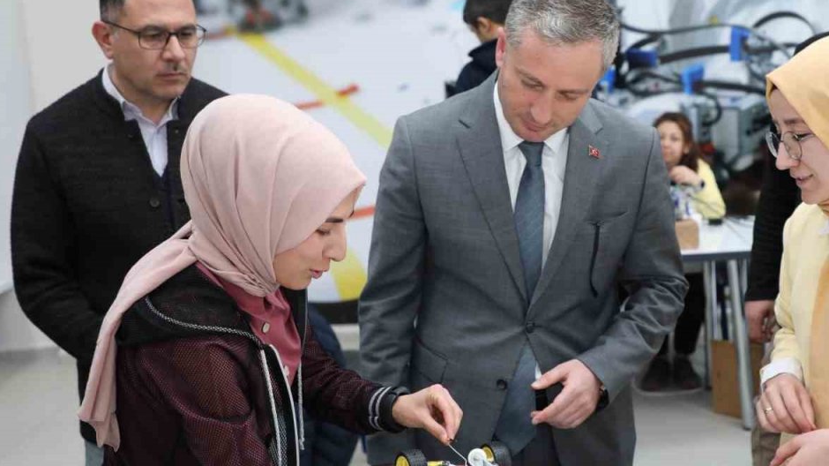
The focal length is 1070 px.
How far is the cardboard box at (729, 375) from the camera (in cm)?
490.6
